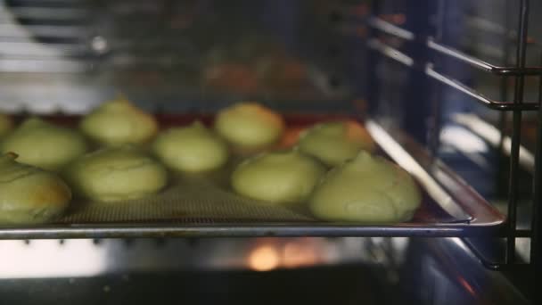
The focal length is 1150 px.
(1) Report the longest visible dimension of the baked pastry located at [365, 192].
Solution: 58mm.
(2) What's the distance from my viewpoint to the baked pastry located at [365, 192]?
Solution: 618mm.
